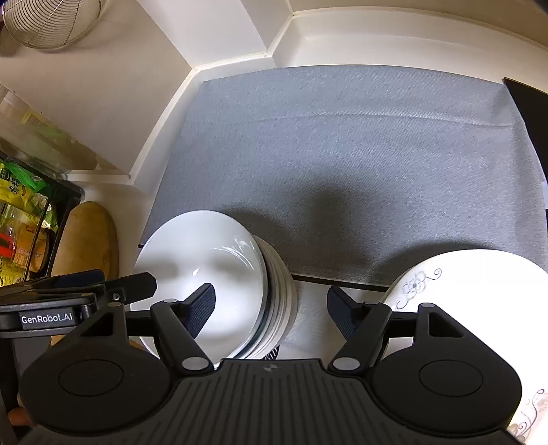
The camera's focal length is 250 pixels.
<question>Depth of point 105,238 from the viewer? No need to be exact.</question>
<answer>354 millimetres</answer>
<question>What depth would a depth sensor at the camera report for point 313,301? No need to be exact.</question>
<answer>240 millimetres</answer>
<question>Which is nearer to us in this shot, point 203,260 or point 247,161?</question>
<answer>point 203,260</answer>
<question>the depth at point 262,75? No need to be exact.</question>
<answer>351 millimetres</answer>
<question>What's the straight distance from point 262,75 over to point 203,260? No need to be exact.</question>
<answer>319 millimetres</answer>
